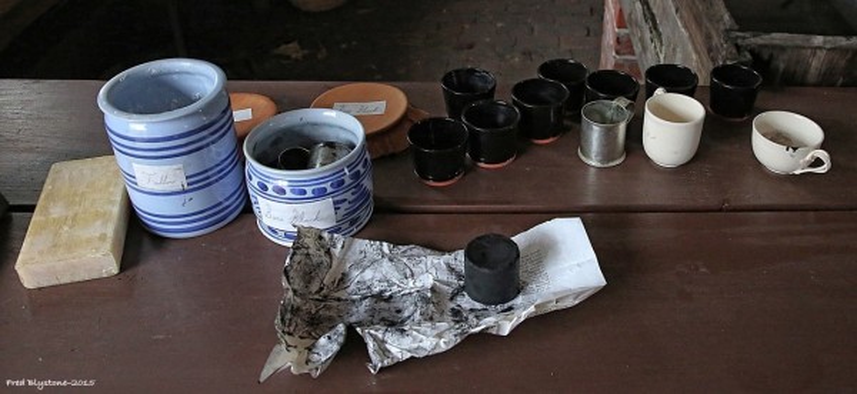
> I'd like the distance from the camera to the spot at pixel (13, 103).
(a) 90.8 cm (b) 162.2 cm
b
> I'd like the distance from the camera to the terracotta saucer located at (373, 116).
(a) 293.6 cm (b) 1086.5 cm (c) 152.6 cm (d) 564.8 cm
c
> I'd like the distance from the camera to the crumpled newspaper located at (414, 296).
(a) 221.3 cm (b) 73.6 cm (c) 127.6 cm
c
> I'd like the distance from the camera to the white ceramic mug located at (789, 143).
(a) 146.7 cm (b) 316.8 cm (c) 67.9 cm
a
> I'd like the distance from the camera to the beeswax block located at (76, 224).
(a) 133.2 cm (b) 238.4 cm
a
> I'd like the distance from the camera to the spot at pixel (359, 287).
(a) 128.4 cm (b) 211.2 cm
a
